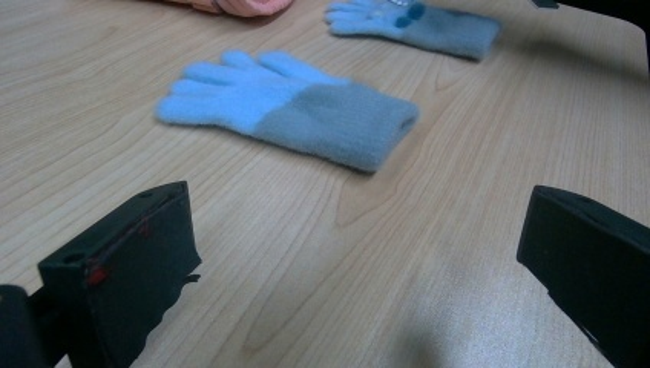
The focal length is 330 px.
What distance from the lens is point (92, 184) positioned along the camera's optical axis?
14.7 cm

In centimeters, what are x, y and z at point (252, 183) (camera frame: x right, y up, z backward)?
(-3.4, 0.1, -15.5)

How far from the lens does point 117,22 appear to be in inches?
9.81

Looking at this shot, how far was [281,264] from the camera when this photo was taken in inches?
5.08

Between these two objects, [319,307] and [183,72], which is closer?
[319,307]

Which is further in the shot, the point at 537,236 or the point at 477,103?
the point at 477,103

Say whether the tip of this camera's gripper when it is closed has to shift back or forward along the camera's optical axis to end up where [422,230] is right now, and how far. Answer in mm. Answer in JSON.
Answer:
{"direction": "forward", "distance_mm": 31}

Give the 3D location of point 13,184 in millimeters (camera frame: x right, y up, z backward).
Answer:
(-136, 0, -144)

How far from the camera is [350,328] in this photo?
115 mm

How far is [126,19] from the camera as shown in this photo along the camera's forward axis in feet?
0.833

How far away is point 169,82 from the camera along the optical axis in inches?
7.98

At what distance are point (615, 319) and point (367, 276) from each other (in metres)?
0.077

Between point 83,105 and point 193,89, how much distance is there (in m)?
0.061

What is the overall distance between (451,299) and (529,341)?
29 mm

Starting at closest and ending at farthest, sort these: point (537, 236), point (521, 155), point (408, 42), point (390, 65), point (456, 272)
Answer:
point (537, 236) → point (456, 272) → point (521, 155) → point (390, 65) → point (408, 42)

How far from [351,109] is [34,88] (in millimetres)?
182

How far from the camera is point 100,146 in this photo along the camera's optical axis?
163 mm

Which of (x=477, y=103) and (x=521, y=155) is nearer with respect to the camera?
(x=521, y=155)

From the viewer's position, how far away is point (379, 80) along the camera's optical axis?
0.222 m

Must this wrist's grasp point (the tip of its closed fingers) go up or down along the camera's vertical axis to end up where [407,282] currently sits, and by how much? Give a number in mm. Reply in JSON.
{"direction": "down", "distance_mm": 30}

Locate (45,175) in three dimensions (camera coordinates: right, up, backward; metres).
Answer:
(-0.126, 0.004, -0.148)

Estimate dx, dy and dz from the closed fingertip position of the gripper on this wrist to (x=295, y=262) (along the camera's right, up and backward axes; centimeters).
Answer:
(-2.1, -2.3, -1.6)

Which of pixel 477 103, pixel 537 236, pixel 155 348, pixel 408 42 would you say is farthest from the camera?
pixel 408 42

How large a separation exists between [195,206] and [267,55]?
11.5cm

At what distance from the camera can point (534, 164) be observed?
0.178m

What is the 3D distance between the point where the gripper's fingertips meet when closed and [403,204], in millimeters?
48

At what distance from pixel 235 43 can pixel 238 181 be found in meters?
0.134
